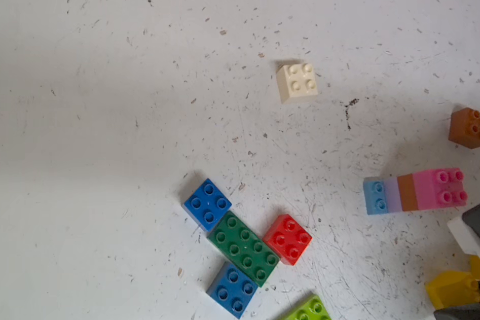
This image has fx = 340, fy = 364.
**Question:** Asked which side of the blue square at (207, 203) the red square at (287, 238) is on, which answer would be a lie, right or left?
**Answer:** left

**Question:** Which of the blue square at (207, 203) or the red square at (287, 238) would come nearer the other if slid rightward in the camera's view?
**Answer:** the blue square

